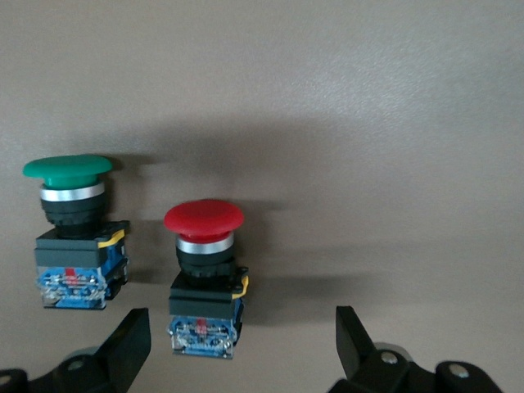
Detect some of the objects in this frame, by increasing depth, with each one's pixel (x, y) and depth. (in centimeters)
- green push button switch: [66, 172], 15.0 cm
- red push button switch: [202, 221], 15.2 cm

